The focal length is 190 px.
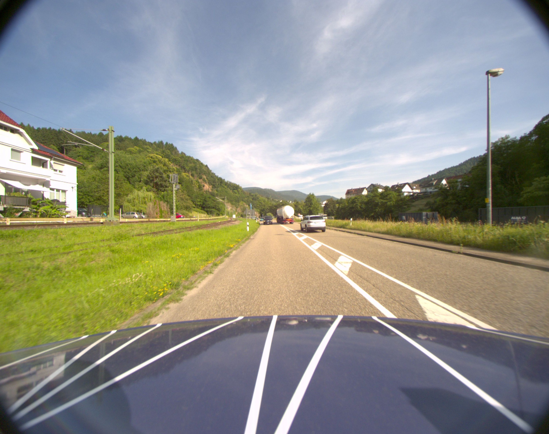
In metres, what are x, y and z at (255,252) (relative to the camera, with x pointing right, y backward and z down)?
(-1.02, -9.60, 1.66)

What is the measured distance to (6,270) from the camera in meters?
4.38

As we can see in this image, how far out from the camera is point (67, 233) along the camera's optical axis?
1071 centimetres

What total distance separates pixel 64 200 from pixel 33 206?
28.8ft

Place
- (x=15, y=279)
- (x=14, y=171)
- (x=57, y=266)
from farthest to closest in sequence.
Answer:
(x=14, y=171)
(x=57, y=266)
(x=15, y=279)

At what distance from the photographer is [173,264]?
6.37 meters

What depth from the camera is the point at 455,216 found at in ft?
239

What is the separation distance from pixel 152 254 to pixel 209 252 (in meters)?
2.19

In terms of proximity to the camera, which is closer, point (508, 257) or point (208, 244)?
point (508, 257)

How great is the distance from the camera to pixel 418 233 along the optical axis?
10.8 m

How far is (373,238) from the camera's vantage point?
1260cm

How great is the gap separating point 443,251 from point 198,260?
30.1 ft

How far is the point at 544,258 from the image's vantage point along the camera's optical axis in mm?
5631

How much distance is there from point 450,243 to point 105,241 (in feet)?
52.8

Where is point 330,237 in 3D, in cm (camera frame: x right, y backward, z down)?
(413, -1441, 139)

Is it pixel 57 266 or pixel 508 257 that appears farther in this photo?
pixel 508 257

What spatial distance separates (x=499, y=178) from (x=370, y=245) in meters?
82.6

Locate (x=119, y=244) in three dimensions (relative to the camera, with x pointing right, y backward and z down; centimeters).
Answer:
(-719, -889, 116)

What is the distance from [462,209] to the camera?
73896 millimetres

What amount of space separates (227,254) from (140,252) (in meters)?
3.40

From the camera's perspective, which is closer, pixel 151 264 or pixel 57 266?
pixel 57 266

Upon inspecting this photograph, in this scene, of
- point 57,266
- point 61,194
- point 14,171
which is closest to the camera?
point 57,266

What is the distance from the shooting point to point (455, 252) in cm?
725
